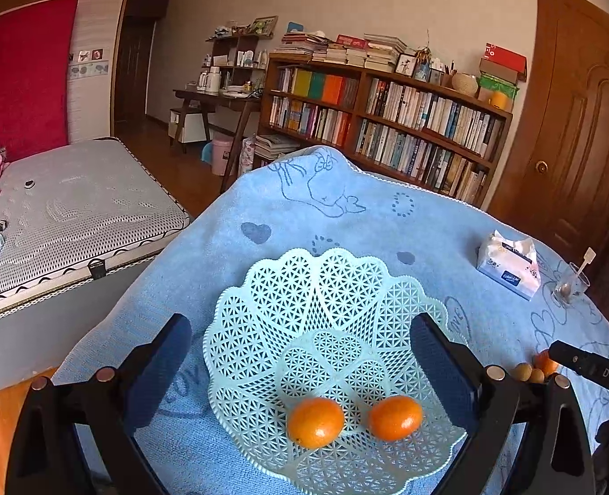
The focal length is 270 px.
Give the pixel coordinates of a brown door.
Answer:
(586, 127)

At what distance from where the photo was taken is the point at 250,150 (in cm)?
204.1

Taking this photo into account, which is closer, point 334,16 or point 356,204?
point 356,204

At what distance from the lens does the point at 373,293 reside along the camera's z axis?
0.893ft

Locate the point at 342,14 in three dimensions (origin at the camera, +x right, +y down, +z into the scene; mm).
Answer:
(269, -1556, 1324)

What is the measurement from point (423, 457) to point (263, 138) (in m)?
2.090

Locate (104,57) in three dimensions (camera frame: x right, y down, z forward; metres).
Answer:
(-2.369, -2.232, 1.973)

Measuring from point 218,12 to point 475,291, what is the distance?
3.606 meters

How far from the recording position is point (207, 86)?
2094 millimetres

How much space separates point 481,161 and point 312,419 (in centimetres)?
133.9

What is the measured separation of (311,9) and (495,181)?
5.734 ft

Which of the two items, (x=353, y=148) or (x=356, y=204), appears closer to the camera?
(x=356, y=204)

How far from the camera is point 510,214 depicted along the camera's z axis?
119.8 cm

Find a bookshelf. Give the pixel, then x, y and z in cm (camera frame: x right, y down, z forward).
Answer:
(390, 122), at (46.7, -66.6, 131.2)

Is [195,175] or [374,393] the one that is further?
[195,175]

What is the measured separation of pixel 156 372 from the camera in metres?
0.075

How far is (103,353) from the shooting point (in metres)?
0.146

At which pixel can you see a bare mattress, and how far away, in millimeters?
(70, 216), 826 millimeters

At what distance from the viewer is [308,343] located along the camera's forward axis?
0.793ft

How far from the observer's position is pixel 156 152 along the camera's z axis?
2.659 meters
